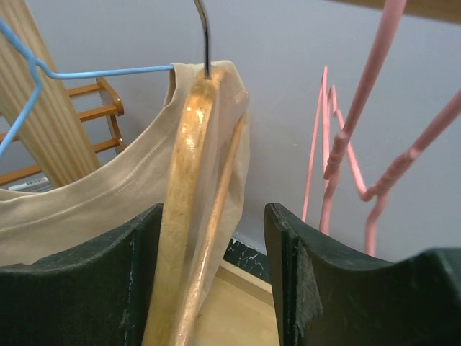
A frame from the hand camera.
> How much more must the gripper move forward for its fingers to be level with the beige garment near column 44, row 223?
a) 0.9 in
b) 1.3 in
b) 1.3 in
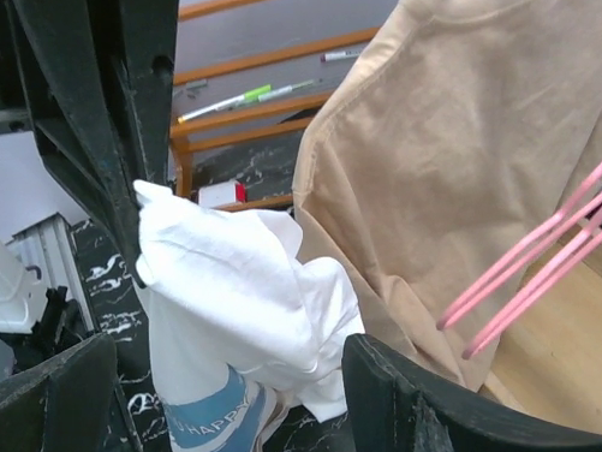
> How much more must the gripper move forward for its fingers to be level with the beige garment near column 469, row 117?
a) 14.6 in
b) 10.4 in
b) 10.4 in
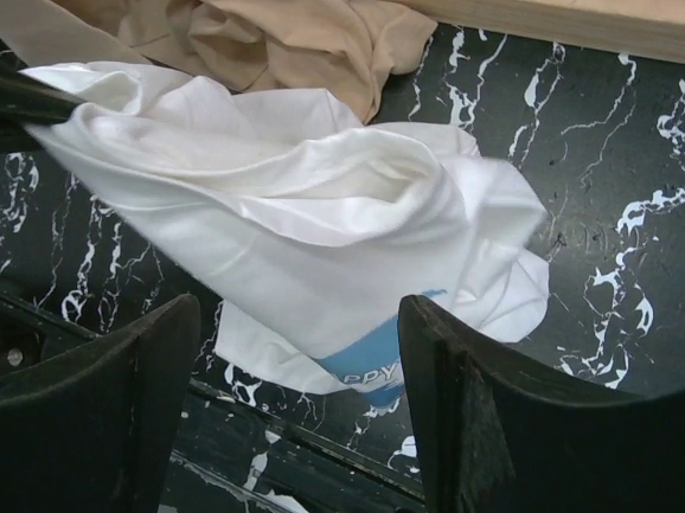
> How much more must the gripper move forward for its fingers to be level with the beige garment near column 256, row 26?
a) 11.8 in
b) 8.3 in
a) 11.8 in
